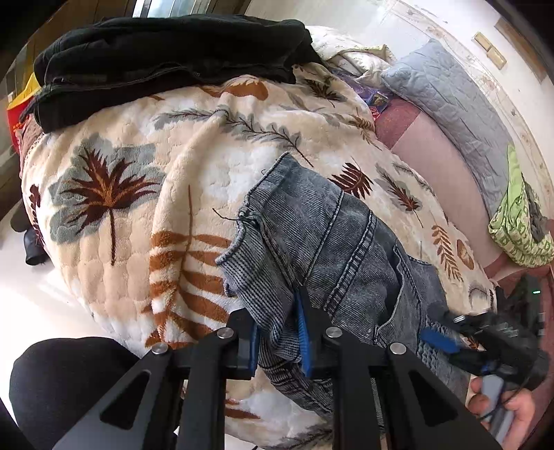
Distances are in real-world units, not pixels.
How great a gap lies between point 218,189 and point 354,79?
634 millimetres

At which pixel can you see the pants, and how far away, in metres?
[312, 239], 0.159 metres

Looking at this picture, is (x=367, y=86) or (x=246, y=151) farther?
(x=367, y=86)

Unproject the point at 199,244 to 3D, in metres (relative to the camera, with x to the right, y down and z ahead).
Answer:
(-0.059, 0.005, 0.157)

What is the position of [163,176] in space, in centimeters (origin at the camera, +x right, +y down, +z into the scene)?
(-10.3, -5.6, 16.9)

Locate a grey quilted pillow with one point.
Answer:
(454,104)

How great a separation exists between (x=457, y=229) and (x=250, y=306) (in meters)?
0.79

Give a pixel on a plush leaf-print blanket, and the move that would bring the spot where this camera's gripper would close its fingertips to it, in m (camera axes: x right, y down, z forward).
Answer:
(114, 222), offset (-0.128, -0.047, 0.003)

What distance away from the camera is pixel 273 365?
0.11 m

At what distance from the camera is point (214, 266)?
15.4 cm

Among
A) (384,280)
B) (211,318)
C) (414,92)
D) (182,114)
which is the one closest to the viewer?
(211,318)

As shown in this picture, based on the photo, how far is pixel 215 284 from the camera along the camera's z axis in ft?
0.48

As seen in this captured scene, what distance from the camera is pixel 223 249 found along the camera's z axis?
0.16 meters

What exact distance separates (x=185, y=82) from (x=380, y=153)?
452 mm

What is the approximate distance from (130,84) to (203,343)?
1.069 feet

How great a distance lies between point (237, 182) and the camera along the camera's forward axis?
202 mm

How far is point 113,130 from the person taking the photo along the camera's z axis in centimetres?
16.5

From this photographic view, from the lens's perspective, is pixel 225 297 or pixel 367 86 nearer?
pixel 225 297

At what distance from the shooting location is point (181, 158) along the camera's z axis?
0.17 metres

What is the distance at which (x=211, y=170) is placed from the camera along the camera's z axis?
0.19 metres
